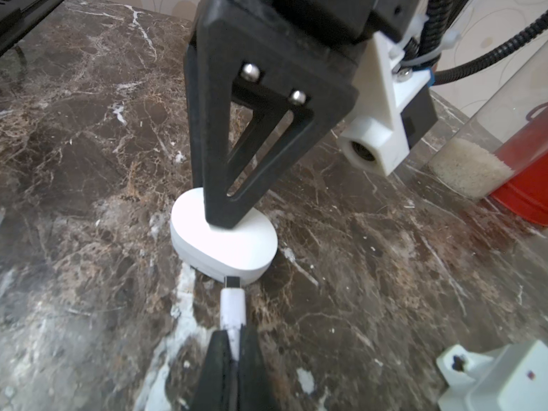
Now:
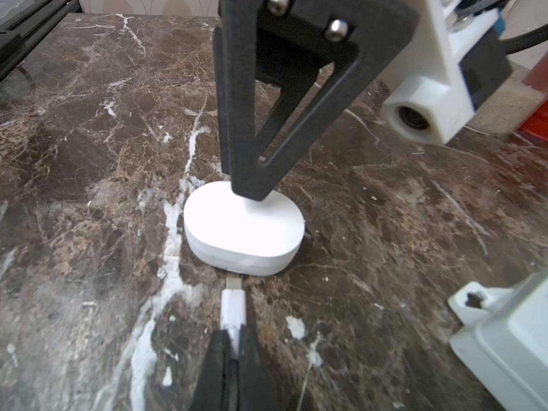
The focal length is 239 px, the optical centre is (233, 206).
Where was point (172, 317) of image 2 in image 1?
[186, 363]
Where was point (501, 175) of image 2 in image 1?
[476, 238]
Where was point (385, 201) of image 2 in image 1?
[382, 253]
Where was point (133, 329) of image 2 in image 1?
[147, 375]
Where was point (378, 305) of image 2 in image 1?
[378, 361]
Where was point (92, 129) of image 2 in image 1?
[100, 135]
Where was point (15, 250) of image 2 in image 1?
[14, 270]
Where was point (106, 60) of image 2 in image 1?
[115, 57]
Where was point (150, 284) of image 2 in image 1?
[164, 323]
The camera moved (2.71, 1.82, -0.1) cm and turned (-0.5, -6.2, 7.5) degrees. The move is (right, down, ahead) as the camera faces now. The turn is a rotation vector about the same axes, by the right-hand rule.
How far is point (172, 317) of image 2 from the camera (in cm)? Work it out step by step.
Same point in image 1: (186, 363)
Lens distortion: small, but non-square pixels can throw off triangulation
Depth ≈ 10.8 cm
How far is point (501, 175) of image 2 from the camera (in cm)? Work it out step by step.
Same point in image 1: (476, 238)
Lens distortion: small
Without the rotation = (476, 238) rotated by (0.5, 6.2, -7.5) degrees = (538, 202)
Shift in x = 538 - 501 = 37 px
Pixels from centre = 538 - 233 = 305 px
Depth = (focal length · move right - pixels from centre · move ahead) / shift = (239 · 2.71 - 305 · (-0.1)) / 37 = (647.69 - (-30.5)) / 37 = 678.19 / 37 = 18.3 cm
